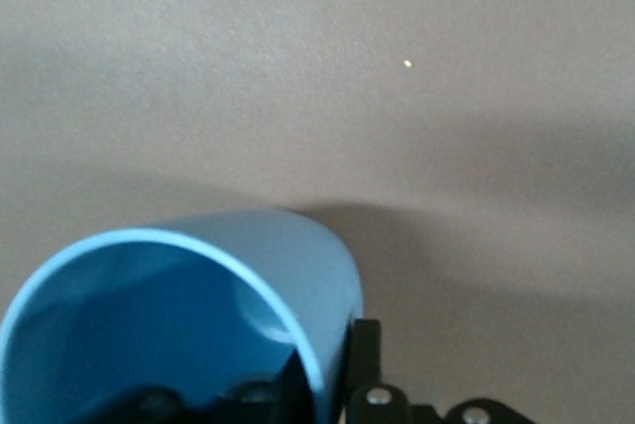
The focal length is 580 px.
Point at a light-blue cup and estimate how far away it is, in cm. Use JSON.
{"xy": [197, 307], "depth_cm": 20.0}
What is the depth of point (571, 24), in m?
0.209
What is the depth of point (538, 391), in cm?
22.4
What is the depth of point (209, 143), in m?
0.226
